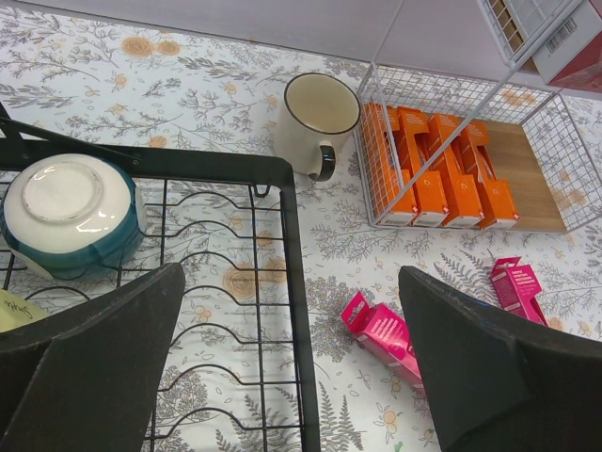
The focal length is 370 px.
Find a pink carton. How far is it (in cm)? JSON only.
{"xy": [514, 282], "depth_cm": 42.7}
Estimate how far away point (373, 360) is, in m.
0.381
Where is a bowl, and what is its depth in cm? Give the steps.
Location: (73, 212)
Opposite edges: (73, 153), (73, 280)
Apparent size = 280 - 153 = 127 px
True size ~ 10.7 cm
Depth = focal length * true size / apparent size = 370 * 10.7 / 127 = 31.2 cm
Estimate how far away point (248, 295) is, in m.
0.380
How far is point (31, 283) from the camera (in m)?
0.333
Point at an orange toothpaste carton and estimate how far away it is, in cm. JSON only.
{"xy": [412, 134], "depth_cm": 47.6}
